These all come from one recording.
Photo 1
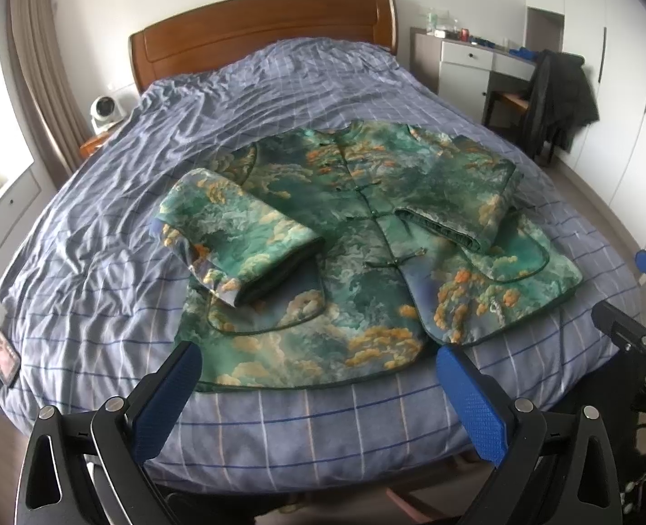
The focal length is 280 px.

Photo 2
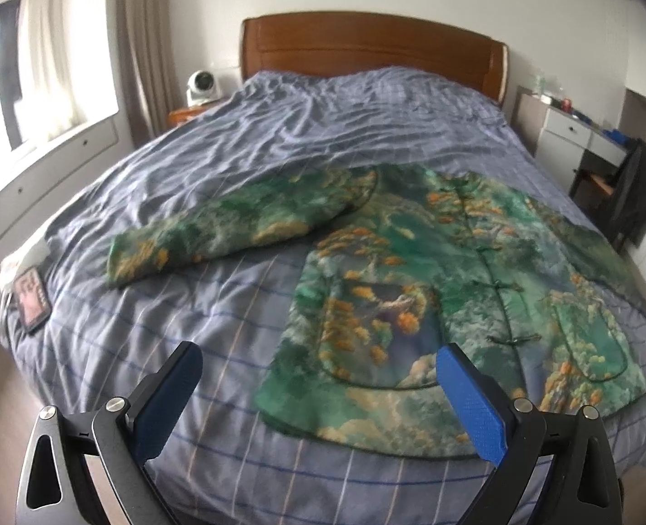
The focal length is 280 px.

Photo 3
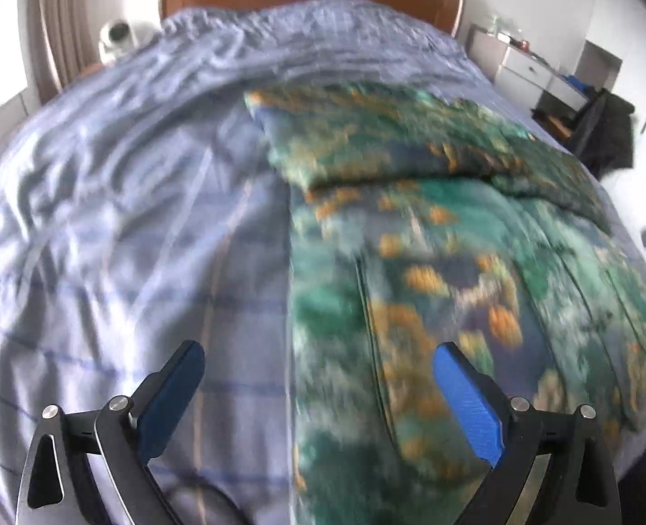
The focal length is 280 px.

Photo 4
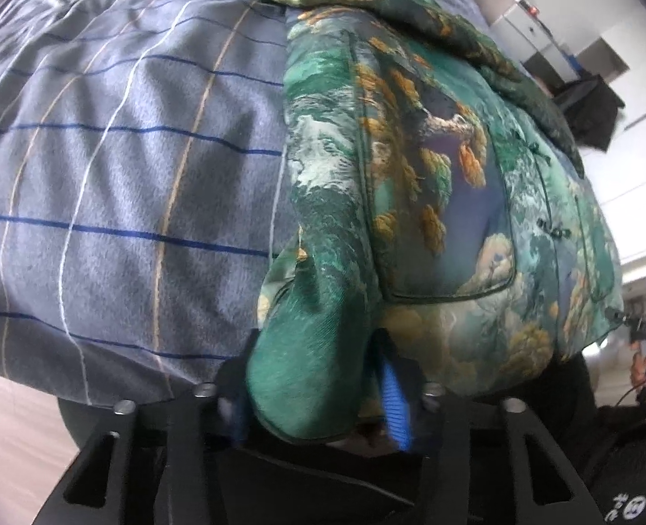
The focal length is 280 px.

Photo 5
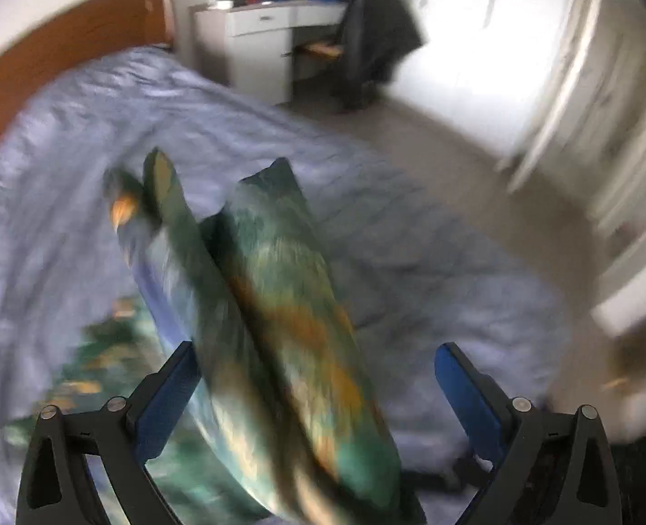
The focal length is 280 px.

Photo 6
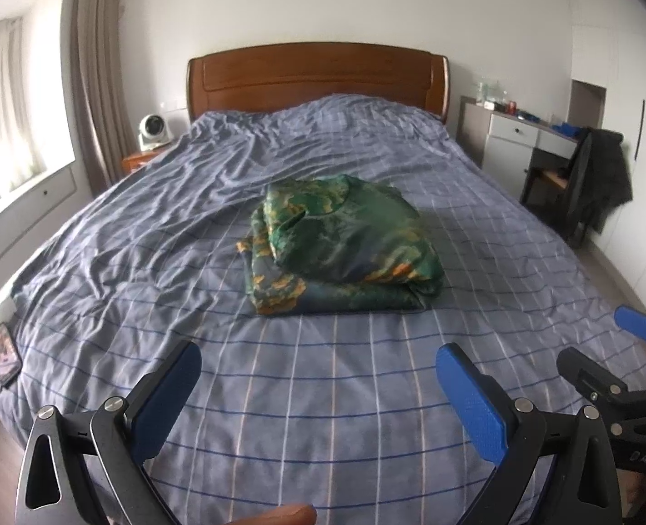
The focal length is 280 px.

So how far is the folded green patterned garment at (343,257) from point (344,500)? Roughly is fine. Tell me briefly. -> ~12 in
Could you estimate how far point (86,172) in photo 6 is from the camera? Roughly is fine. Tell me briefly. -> The camera is 63 in from point (86,172) in photo 6.
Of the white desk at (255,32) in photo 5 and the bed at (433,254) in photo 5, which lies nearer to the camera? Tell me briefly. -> The bed is nearer.
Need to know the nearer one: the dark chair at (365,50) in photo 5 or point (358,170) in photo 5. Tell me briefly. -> Pretty sure it's point (358,170) in photo 5.
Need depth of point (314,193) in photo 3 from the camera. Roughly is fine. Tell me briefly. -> Close to 9 in.
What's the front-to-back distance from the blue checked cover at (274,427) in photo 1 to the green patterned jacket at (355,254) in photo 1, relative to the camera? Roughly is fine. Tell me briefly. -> It's 4 in deeper.
